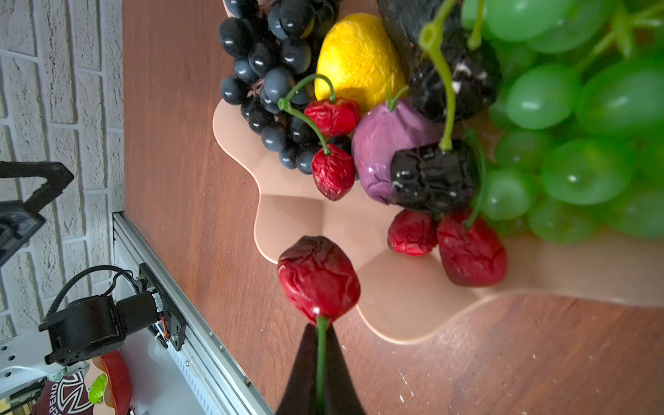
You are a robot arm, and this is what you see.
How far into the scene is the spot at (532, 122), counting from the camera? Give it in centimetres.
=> Roughly 7.4 centimetres.
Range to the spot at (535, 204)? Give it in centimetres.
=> The camera is 8.1 centimetres from the spot at (535, 204).
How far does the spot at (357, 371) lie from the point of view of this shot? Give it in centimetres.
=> 21.2 centimetres.
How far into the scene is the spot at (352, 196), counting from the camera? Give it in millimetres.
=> Roughly 170 millimetres from the viewpoint.
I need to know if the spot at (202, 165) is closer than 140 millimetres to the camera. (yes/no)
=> no
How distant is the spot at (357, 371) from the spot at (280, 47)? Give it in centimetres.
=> Roughly 24.8 centimetres in a straight line.
